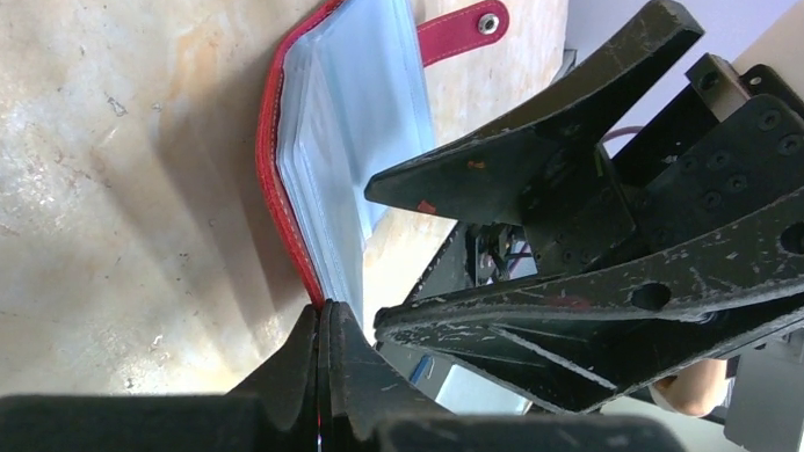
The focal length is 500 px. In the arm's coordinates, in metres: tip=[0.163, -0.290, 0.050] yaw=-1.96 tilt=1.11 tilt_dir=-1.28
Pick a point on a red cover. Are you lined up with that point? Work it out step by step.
Red cover: at (451, 35)
Where the gripper would land if lowered straight down: (230, 289)
Gap right in the picture ~ 0.127 m
Gap up in the picture ~ 0.092 m
Picture right, in the arm's axes = (cos(yaw), sin(yaw)) = (cos(-1.96), sin(-1.96)) = (-0.379, -0.925)
Picture up, in the arm's axes = (-sin(yaw), cos(yaw)) = (0.925, -0.379)
Move = gap right * picture right + gap up * picture up = 0.127 * (-0.379, -0.925) + 0.092 * (0.925, -0.379) = (0.037, -0.152) m
Goal = tip + move = (0.163, -0.290) + (0.037, -0.152) = (0.200, -0.442) m
Length of the move = sqrt(0.037**2 + (-0.152)**2) = 0.156 m
Lined up (within 0.02 m)? 0.156 >= 0.02, so no
